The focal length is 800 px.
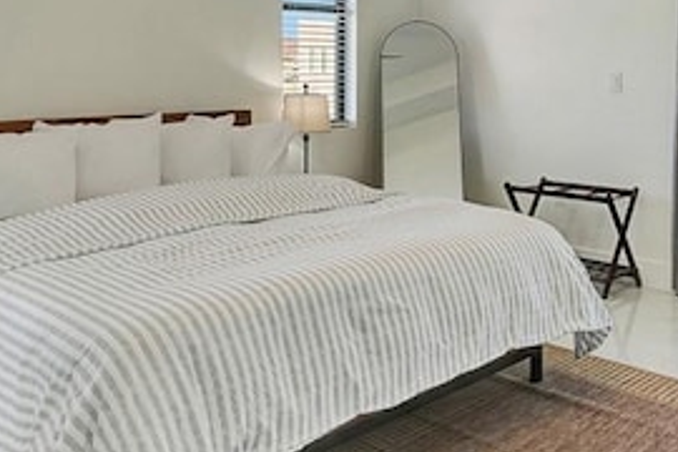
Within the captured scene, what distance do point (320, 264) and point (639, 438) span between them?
4.28ft

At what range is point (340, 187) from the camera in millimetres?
3674

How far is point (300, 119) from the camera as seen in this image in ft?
15.2

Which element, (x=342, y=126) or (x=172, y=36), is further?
(x=342, y=126)

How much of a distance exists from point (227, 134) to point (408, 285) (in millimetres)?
1920

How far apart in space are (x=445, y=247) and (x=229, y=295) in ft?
2.85

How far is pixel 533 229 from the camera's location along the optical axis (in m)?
3.12

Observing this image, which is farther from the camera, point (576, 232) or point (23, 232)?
point (576, 232)

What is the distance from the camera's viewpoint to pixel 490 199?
5.51 m

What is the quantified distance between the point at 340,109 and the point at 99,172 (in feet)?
6.85

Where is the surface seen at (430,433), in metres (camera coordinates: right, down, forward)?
(0.33, 0.70, 2.90)

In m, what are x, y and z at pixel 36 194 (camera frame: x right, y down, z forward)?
(-1.27, -0.15, 3.44)

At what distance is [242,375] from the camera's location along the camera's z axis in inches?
84.0

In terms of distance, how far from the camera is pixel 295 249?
270cm

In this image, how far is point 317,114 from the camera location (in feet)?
15.4

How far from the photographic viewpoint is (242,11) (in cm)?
460

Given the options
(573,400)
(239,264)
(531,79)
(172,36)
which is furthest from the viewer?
(531,79)

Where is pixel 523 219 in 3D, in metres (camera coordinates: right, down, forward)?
(0.74, -0.03, 3.16)

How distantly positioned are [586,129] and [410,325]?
2.80 meters

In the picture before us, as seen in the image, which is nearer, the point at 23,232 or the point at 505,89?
the point at 23,232

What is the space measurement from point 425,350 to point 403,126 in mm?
2997

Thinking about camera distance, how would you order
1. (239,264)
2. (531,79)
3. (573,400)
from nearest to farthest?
(239,264), (573,400), (531,79)

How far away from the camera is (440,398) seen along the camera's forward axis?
315 cm
